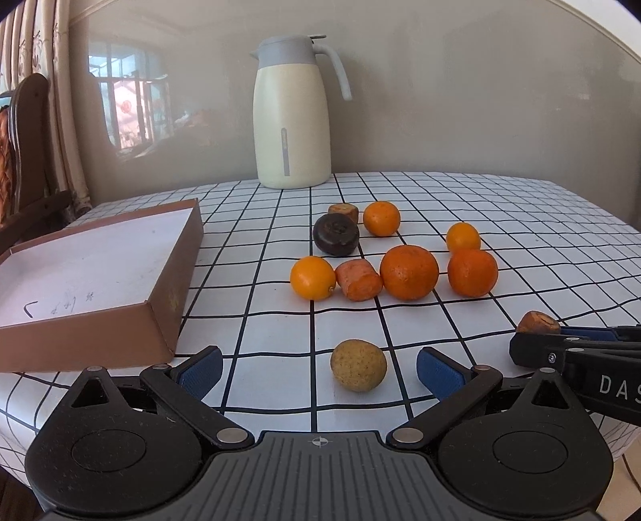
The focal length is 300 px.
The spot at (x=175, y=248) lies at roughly 20.8 cm from the camera.
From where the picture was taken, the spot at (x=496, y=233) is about 31.1 cm away.
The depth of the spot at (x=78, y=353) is 14.4 cm.
